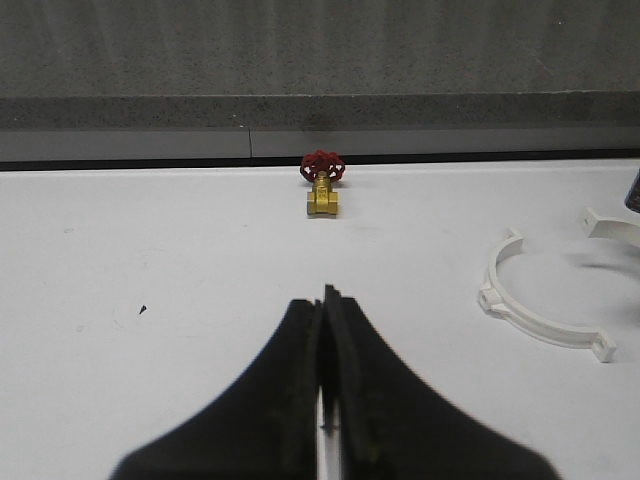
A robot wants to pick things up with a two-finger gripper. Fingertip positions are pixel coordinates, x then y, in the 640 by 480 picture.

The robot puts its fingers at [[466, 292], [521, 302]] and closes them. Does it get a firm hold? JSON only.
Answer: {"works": true}

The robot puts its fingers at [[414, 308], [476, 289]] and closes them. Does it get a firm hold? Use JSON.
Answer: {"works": false, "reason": "finger_hits_object"}

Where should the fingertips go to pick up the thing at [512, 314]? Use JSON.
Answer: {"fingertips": [[463, 313], [522, 293]]}

